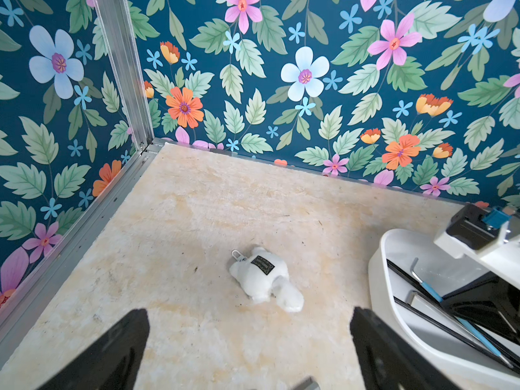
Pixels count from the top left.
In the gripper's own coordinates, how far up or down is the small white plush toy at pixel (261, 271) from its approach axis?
Down: 12.6 cm
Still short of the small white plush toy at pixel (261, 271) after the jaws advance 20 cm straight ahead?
No
